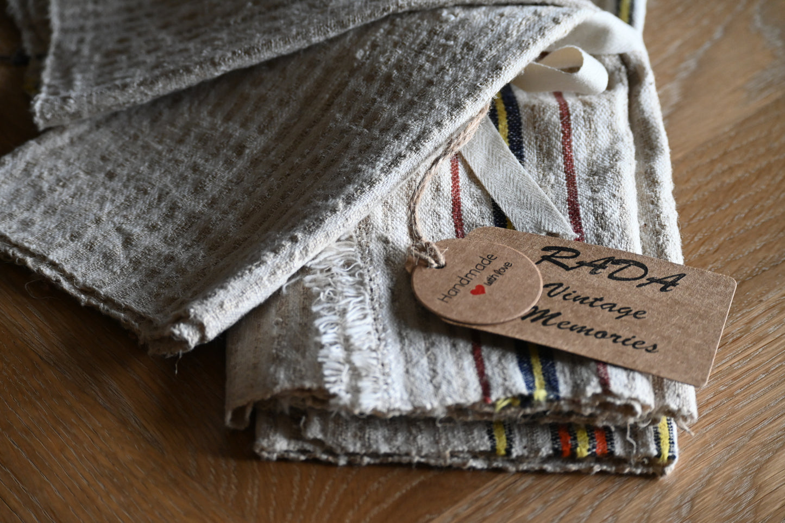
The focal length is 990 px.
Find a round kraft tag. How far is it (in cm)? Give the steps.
Position in the image: (479, 283)
Opposite edges: (411, 282), (541, 283)
Apparent span = √((541 − 411)² + (283 − 282)²) = 130 px
Physical span ≈ 4.0 cm
Distance = focal length × physical span ÷ apparent span = 990 × 4.0 ÷ 130 = 30.5 cm
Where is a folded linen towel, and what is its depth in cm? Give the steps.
Position in the image: (459, 376)
Opposite edges: (261, 454), (666, 181)
Apparent span = √((666 − 261)² + (454 − 181)²) = 488 px
Physical span ≈ 14.5 cm
Distance = focal length × physical span ÷ apparent span = 990 × 14.5 ÷ 488 = 29.4 cm
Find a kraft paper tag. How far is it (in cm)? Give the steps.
Position in the image: (619, 307)
Opposite edges: (466, 239), (721, 333)
Apparent span = √((721 − 466)² + (333 − 239)²) = 272 px
Physical span ≈ 8.2 cm
Distance = focal length × physical span ÷ apparent span = 990 × 8.2 ÷ 272 = 29.8 cm
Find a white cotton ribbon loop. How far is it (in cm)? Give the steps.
Position in the image: (513, 184)
Opposite edges: (473, 138), (566, 239)
Apparent span = √((566 − 473)² + (239 − 138)²) = 137 px
Physical span ≈ 4.6 cm
Distance = focal length × physical span ÷ apparent span = 990 × 4.6 ÷ 137 = 33.2 cm
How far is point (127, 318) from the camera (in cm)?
31.3
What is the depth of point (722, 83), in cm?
41.4
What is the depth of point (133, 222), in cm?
34.0
